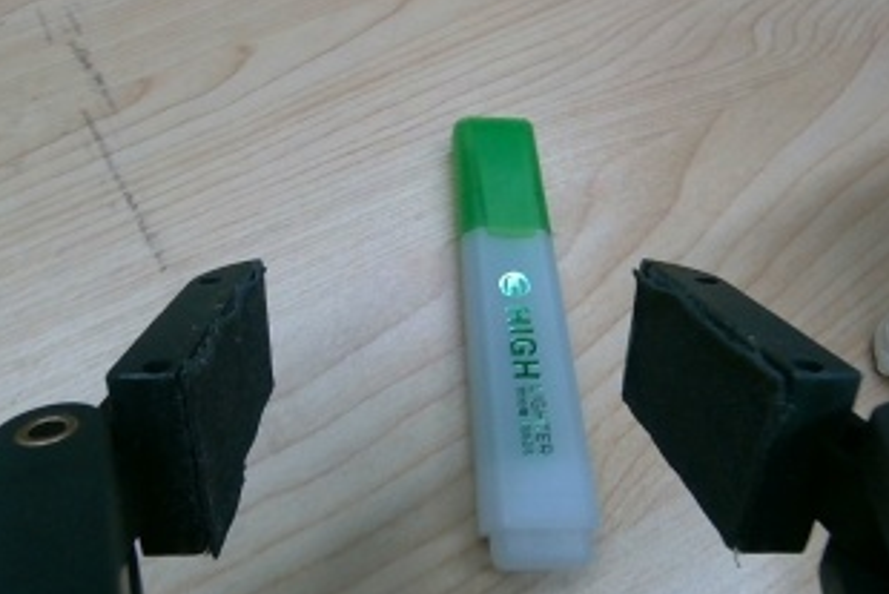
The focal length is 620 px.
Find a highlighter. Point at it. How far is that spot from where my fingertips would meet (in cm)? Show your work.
Where the fingertips would meet: pixel (435, 294), depth ≈ 10.8 cm
Highlighter: pixel (534, 495), depth ≈ 12.9 cm
Forward = object depth - fingertip depth = 12.9 - 10.8 = 2.1 cm
Right of the fingertips ≈ 2.2 cm
Down from the fingertips ≈ 4.1 cm
Distance = √(forward² + right² + down²) = √(2.1² + 2.2² + 4.1²) = 5.1 cm
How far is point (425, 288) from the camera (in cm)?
16.8
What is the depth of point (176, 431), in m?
0.073
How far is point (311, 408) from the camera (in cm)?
15.1
